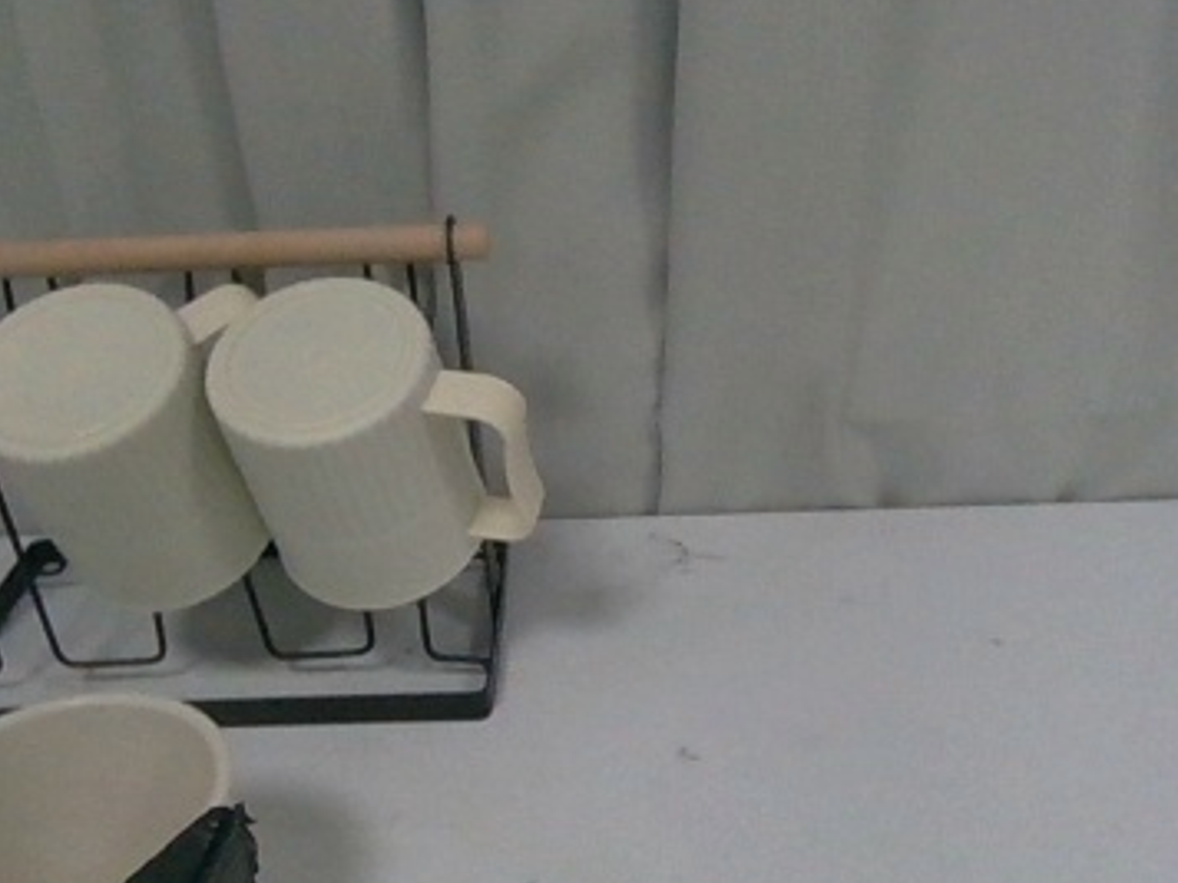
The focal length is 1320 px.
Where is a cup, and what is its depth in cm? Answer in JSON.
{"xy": [339, 405], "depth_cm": 41.4}
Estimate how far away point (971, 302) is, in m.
0.56
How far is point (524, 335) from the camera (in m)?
0.57
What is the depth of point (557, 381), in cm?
58.3
